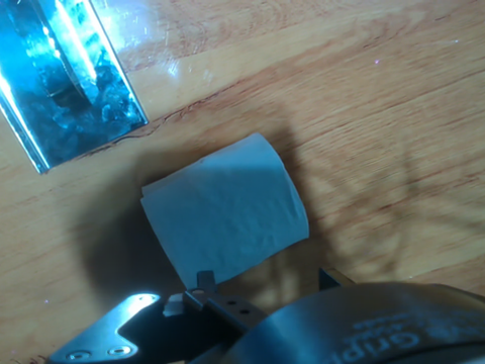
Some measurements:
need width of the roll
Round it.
11 centimeters
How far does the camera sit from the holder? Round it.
37 centimeters
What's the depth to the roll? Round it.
34 centimeters
